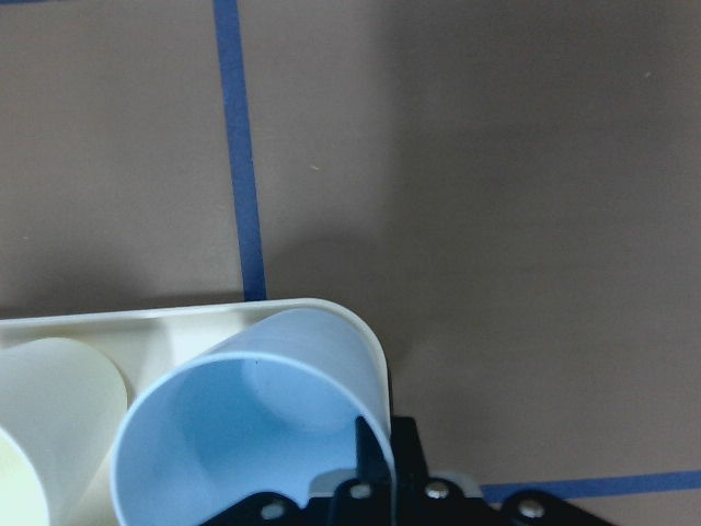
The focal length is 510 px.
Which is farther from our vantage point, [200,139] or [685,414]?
[685,414]

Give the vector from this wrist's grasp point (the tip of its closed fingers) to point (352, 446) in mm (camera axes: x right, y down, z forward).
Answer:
(-13, 15, 42)

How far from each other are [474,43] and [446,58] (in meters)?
0.013

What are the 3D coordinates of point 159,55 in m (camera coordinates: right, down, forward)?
(-0.078, -0.085, 0.205)

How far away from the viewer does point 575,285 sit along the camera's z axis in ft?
0.740

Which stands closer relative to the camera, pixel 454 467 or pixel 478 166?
pixel 478 166

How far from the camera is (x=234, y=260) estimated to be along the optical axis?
22.1 cm

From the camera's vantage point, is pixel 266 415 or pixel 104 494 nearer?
pixel 266 415

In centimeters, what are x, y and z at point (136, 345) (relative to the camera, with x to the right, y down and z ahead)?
(-9.6, 3.6, 22.5)

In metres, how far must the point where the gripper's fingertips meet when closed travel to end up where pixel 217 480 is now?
0.067

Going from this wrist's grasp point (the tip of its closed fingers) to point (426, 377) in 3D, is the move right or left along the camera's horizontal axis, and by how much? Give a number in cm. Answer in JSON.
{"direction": "right", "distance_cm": 2.1}

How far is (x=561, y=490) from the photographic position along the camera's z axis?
244 millimetres

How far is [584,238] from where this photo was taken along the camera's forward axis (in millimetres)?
222

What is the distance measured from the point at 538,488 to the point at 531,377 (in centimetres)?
5.7

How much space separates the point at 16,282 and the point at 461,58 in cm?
21.2

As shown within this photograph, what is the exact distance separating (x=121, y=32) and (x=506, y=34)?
15.5cm

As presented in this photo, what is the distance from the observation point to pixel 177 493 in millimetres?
165

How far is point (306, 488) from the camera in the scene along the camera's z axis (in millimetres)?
187

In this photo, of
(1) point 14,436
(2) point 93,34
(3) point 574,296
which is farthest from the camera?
(3) point 574,296

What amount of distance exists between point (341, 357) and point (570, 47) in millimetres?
156

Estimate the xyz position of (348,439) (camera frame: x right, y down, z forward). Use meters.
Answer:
(-0.002, 0.071, 0.206)

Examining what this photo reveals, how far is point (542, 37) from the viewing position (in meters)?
0.206

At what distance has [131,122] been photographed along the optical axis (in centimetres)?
20.9

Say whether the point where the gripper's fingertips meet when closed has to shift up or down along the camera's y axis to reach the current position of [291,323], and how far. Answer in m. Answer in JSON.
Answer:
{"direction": "up", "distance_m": 0.036}

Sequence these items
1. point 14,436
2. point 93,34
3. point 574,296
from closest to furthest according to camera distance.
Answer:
point 14,436
point 93,34
point 574,296

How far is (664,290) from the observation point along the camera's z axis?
0.227 metres

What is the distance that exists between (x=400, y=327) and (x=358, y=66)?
11.2 centimetres
